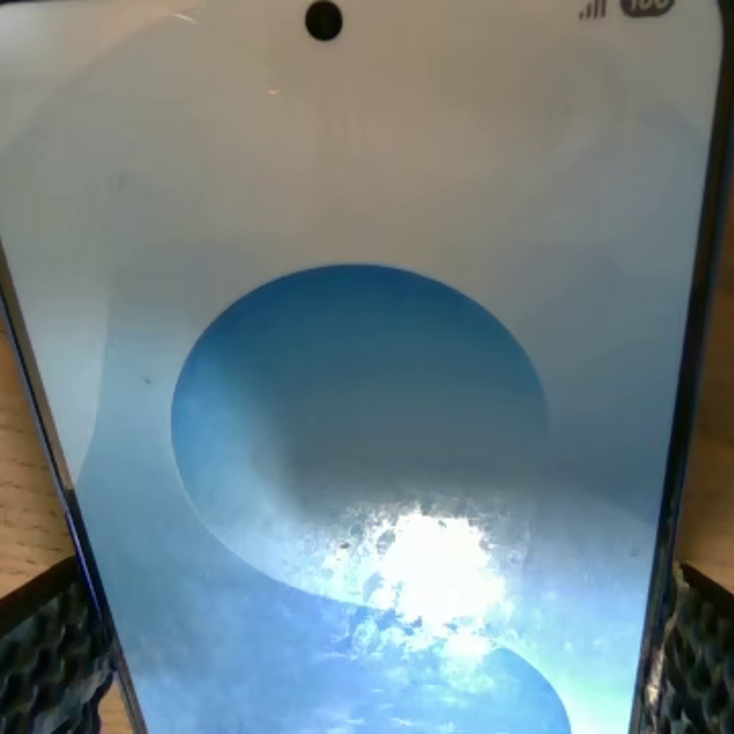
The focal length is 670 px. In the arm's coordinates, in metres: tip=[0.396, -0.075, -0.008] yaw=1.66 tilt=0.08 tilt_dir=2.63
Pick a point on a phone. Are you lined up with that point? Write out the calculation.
Phone: pixel (349, 211)
Spot straight below the gripper: (378, 602)
Error right in the picture ≈ -0.004 m
Error up in the picture ≈ 0.057 m
Picture right, in the arm's axes = (cos(yaw), sin(yaw)) = (cos(1.66), sin(1.66)) = (-0.089, 0.996)
Picture up, in the arm's axes = (-sin(yaw), cos(yaw)) = (-0.996, -0.089)
Move = error right × picture right + error up × picture up = -0.004 × (-0.089, 0.996) + 0.057 × (-0.996, -0.089) = (-0.056, -0.009) m
New position = tip + move = (0.396, -0.075) + (-0.056, -0.009) = (0.340, -0.084) m
Length of the move = √((-0.056)² + (-0.009)²) = 0.057 m
Lined up (within 0.02 m)? 0.057 ≥ 0.02, so no
